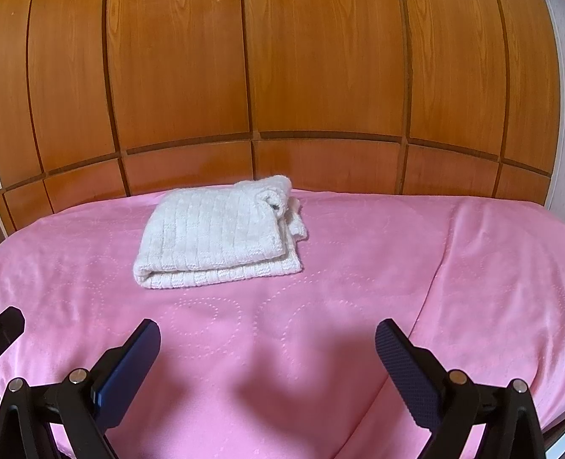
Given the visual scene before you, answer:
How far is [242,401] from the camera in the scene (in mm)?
203

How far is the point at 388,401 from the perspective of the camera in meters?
0.195

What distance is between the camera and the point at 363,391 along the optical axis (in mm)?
209

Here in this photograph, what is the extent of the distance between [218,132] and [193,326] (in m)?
0.524

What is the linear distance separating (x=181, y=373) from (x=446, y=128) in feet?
2.839

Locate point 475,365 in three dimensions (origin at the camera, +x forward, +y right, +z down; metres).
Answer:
(0.210, 0.227, 0.147)

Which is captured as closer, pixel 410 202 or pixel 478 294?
pixel 478 294

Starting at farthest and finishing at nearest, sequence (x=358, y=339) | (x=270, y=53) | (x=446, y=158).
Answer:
(x=446, y=158) > (x=270, y=53) > (x=358, y=339)

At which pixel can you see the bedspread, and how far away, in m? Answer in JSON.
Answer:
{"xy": [440, 271], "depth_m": 0.363}

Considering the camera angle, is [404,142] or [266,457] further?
[404,142]

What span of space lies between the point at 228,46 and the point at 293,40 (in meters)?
0.160

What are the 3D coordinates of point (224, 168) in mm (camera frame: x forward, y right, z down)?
(702, -158, -170)

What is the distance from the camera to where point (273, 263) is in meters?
0.365

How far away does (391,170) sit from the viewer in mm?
717

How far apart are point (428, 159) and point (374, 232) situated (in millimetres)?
420

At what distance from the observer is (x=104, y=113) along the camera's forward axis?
0.574 meters

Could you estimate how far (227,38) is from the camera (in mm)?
514

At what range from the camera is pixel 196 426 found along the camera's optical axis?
0.577ft
